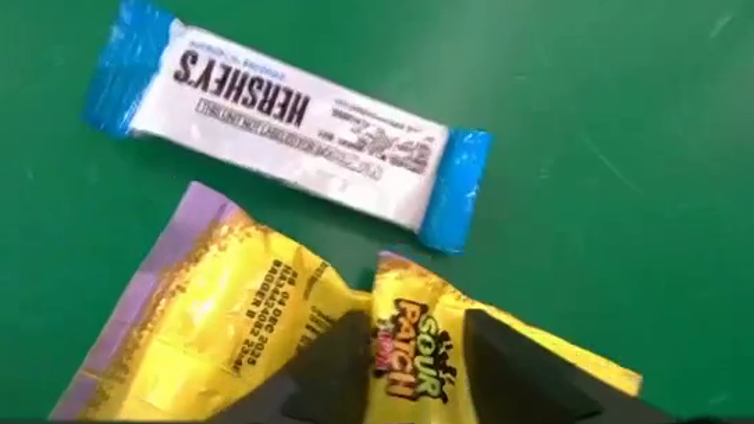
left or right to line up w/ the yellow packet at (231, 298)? Left
